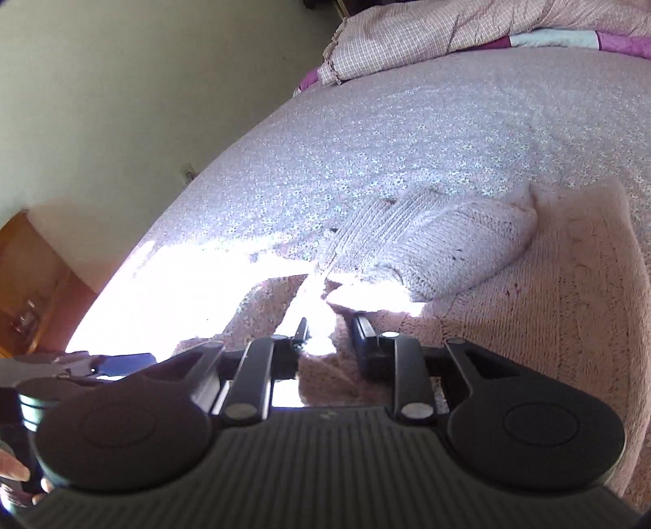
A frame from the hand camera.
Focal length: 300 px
Q: Figure out whether the garment at (x=549, y=293) or pixel (x=276, y=145) is nearer the camera.
A: the garment at (x=549, y=293)
Q: how far away is pixel (x=432, y=168) from the camera in this shot
(in cm)
A: 30 centimeters
Q: quick q: pixel (x=322, y=91) under 110 centimeters from the cam?
A: yes
Q: camera to pixel (x=103, y=277) distance pls
(in cm)
A: 131 centimeters
Q: What's the distance from my viewpoint to pixel (x=490, y=86), in cm?
A: 40 centimeters
Q: please estimate depth for pixel (x=506, y=156)
(in cm)
A: 27 centimeters
Q: How far away does pixel (x=538, y=75) sit from the point where this was shot, in cm?
A: 38 centimeters
